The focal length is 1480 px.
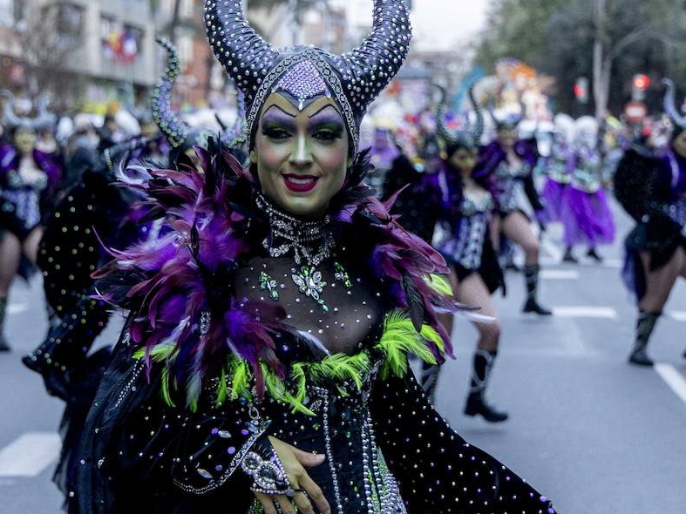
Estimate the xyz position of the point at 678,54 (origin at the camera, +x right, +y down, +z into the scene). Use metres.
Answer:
(14.69, -8.87, 64.80)

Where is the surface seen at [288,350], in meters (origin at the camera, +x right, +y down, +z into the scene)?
(-0.11, 0.20, 3.09)

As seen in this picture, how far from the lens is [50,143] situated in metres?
16.2

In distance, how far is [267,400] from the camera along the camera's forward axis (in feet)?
10.1

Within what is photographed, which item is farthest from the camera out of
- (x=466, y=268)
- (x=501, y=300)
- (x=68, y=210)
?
(x=501, y=300)

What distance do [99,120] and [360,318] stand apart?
28578mm

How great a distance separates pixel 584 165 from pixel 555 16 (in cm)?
4952

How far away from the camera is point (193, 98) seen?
78.4 metres

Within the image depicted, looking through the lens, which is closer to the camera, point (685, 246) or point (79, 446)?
point (79, 446)

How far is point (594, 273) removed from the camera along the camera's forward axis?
19.9 meters

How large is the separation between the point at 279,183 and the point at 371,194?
0.27m

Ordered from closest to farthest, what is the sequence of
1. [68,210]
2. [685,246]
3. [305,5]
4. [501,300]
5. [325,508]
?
1. [325,508]
2. [68,210]
3. [685,246]
4. [501,300]
5. [305,5]

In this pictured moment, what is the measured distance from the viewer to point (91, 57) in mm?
58329

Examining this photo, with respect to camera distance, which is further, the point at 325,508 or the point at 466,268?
the point at 466,268

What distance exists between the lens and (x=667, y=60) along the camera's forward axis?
65.3 m

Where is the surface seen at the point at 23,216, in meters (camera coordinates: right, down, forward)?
(-2.78, -0.35, 12.83)

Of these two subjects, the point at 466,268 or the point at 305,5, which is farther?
the point at 305,5

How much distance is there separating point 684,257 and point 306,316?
8843mm

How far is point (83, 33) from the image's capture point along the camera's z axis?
47.4 m

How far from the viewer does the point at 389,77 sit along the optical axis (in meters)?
3.33

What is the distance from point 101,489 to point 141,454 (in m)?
0.12

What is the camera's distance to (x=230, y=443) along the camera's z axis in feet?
9.84

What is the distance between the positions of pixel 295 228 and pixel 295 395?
0.38m
